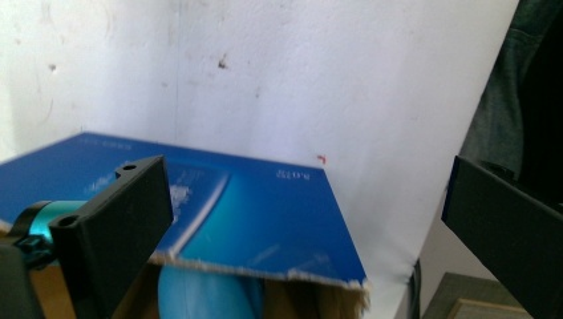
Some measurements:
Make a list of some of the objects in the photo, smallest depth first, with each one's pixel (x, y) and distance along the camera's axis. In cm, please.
1. blue cardboard box: [274, 221]; 19.6 cm
2. dark denim cloth: [495, 132]; 37.7 cm

